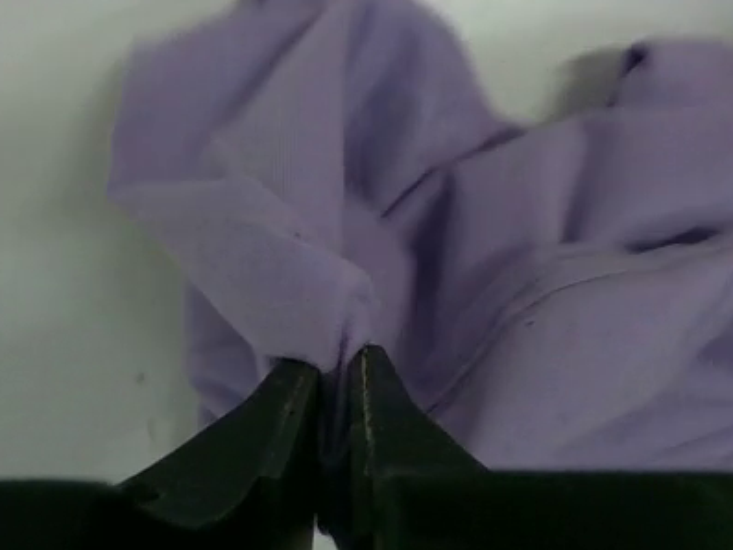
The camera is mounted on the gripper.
- Guess how far the point at (552,203) is from the lens.
a. 391mm
b. 105mm
c. 203mm
- c
- Guess how far the point at (650,34) is from the lens.
a. 507mm
b. 1033mm
c. 249mm
- c
- Guess how far the point at (76,155) is from the lens.
a. 332mm
b. 114mm
c. 232mm
d. 163mm
- c
- Guess how far the point at (359,325) is from the lens.
a. 140mm
b. 289mm
- a
- Guess how far the point at (39,71) is from the lens.
a. 223mm
b. 104mm
c. 153mm
- a
